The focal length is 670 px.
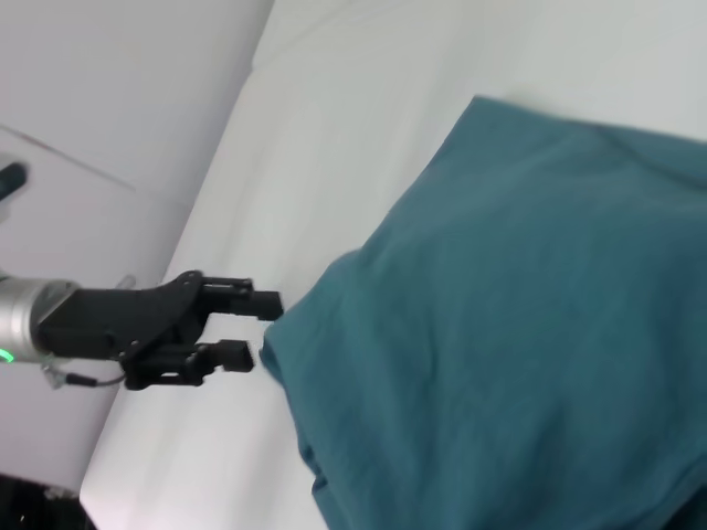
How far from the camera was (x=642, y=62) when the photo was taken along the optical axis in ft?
1.058

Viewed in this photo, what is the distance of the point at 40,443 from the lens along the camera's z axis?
2.799ft

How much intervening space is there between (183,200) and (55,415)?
0.335 meters

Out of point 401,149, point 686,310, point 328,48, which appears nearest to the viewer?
point 686,310

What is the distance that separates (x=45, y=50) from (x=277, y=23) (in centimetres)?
29.9

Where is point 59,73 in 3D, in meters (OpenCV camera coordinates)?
(-0.389, -0.253, 0.874)

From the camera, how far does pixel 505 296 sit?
262 mm

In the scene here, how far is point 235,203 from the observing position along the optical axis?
0.768 meters

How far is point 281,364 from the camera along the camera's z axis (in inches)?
12.54

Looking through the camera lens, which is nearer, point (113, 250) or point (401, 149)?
point (401, 149)

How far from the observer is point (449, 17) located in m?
0.507

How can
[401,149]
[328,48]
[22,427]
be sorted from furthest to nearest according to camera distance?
1. [22,427]
2. [328,48]
3. [401,149]

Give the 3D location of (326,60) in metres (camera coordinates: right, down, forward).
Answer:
(-0.035, -0.217, 0.700)

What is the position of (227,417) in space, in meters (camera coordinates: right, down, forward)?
(-0.110, 0.124, 0.555)

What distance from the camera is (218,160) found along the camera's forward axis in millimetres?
906

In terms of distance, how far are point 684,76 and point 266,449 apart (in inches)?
13.77

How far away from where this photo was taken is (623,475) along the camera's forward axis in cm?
22.6

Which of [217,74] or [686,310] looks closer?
[686,310]

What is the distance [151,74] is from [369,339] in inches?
30.30

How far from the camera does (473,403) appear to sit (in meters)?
0.258

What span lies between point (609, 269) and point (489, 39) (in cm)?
25.3

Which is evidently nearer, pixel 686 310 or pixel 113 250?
pixel 686 310

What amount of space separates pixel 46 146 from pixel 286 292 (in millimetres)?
501
